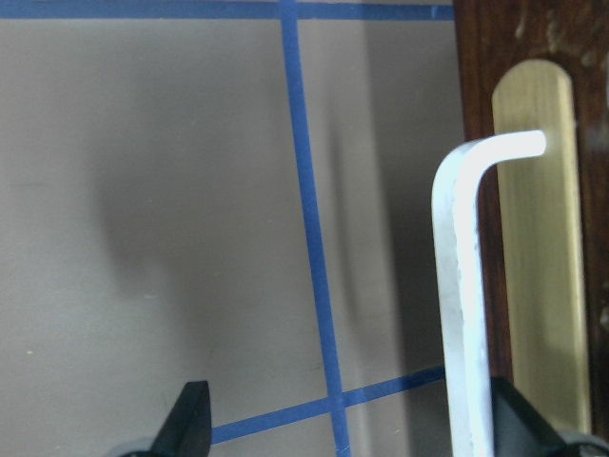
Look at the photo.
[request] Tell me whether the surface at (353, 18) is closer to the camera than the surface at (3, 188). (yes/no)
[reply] No.
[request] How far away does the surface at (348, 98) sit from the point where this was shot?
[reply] About 27.4 centimeters.
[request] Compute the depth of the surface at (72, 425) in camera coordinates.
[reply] About 23.4 centimeters.
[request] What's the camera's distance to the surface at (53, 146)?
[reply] About 22.5 centimeters.
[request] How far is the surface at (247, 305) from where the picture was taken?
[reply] About 26.0 centimeters.
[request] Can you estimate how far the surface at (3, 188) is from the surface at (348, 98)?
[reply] About 19.5 centimeters.
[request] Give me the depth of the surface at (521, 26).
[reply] About 13.9 centimeters.
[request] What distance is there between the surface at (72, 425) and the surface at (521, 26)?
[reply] About 27.2 centimeters.
